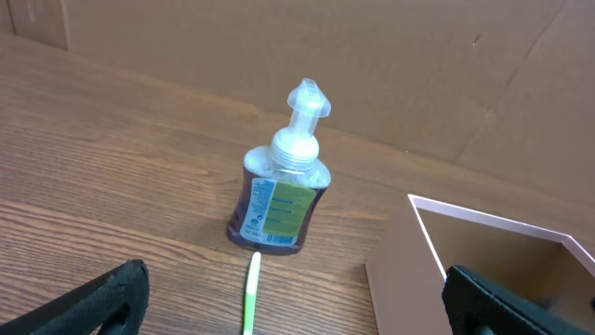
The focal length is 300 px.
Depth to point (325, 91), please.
Roughly 22.8 in
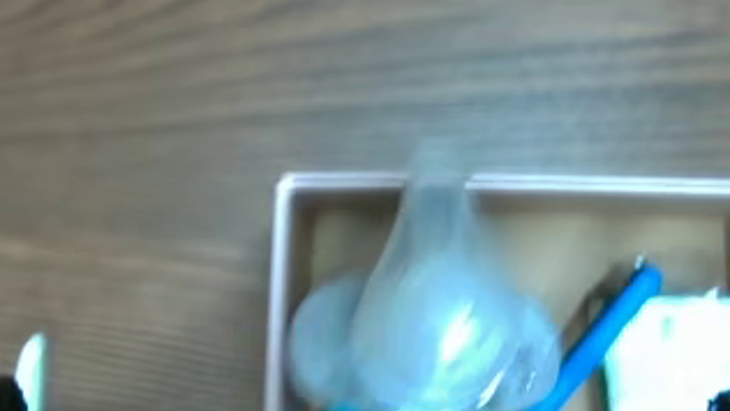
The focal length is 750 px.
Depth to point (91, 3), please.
Roughly 13.7 in
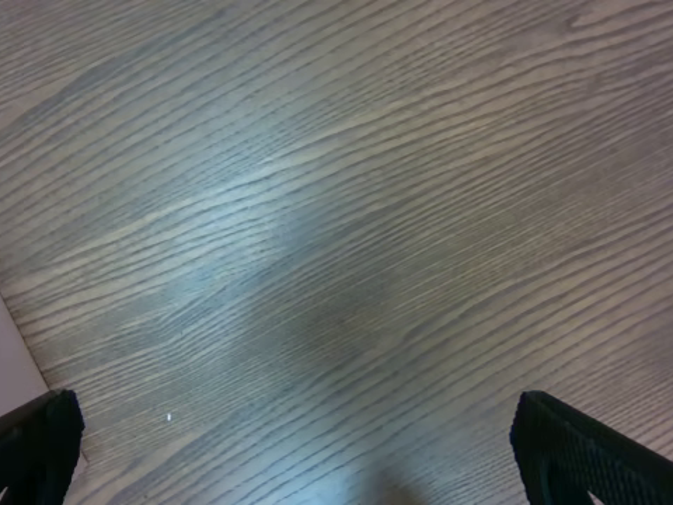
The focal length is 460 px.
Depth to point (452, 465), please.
Roughly 14.3 in
